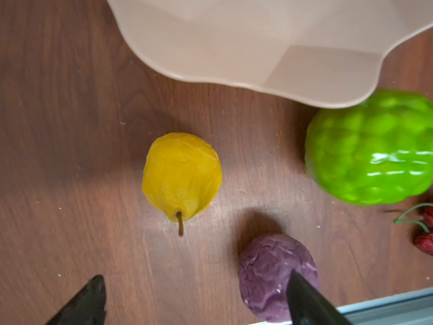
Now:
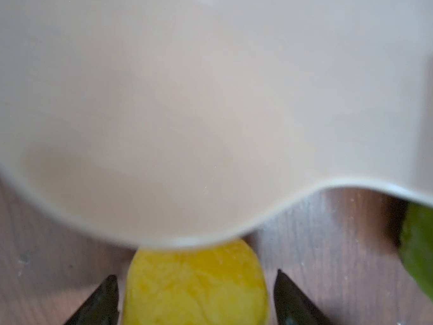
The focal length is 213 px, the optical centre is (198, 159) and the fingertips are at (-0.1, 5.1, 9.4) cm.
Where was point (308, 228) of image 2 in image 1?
[252, 152]
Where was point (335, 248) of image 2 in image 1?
[270, 167]
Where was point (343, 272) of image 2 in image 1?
[277, 184]
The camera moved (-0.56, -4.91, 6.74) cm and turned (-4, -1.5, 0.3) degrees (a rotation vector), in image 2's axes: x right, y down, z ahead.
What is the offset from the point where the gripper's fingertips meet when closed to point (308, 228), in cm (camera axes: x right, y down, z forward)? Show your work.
Match in image 1: (252, 152)
Lens distortion: small
Corrected for the turn = (252, 152) rotated by (4, 1.5, -0.3) degrees = (258, 137)
Parallax in y = 137 - 228 = -91 px
Pixels from centre = 137 - 159 = -22 px
Depth = (focal length * move down - pixels from centre * move ahead) / parallax = (213 * (-4.91) - (-22) * 6.74) / (-91) = (-1045.83 - (-148.28)) / (-91) = -897.55 / (-91) = 9.9 cm
Right of the camera: about 5.1 cm
Down from the camera: about 3.0 cm
Offset = (right, down, depth) - fingertips = (5.1, 3.0, 9.9) - (-0.1, 5.1, 9.4) = (5.2, -2.1, 0.5) cm
Between the fingers? no
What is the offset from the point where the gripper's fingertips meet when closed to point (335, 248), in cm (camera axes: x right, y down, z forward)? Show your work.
Match in image 1: (270, 167)
Lens distortion: small
Corrected for the turn = (270, 167) rotated by (4, 1.5, -0.3) degrees = (276, 152)
Parallax in y = 152 - 248 = -96 px
Pixels from centre = 152 - 159 = -7 px
Depth = (focal length * move down - pixels from centre * move ahead) / parallax = (213 * (-4.91) - (-7) * 6.74) / (-96) = (-1045.83 - (-47.18)) / (-96) = -998.65 / (-96) = 10.4 cm
Right of the camera: about 6.7 cm
Down from the camera: about 4.0 cm
Offset = (right, down, depth) - fingertips = (6.7, 4.0, 10.4) - (-0.1, 5.1, 9.4) = (6.8, -1.1, 1.0) cm
Between the fingers? no
